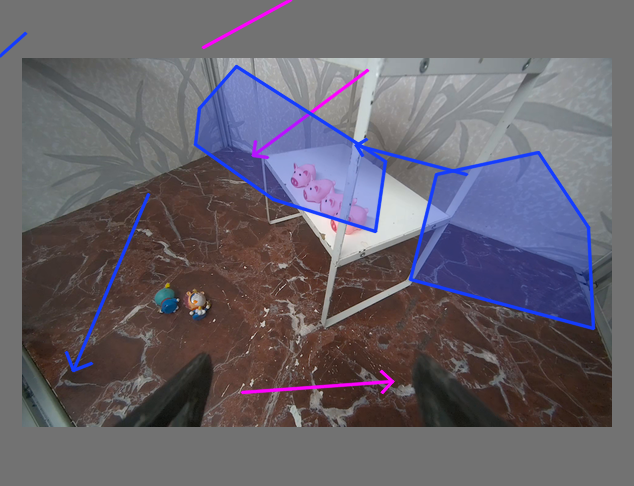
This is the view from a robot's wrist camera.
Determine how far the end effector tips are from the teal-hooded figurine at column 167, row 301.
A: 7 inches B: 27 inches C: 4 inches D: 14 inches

D

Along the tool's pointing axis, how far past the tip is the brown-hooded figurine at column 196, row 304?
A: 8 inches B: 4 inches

A

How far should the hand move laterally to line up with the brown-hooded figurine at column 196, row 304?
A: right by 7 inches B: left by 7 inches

B

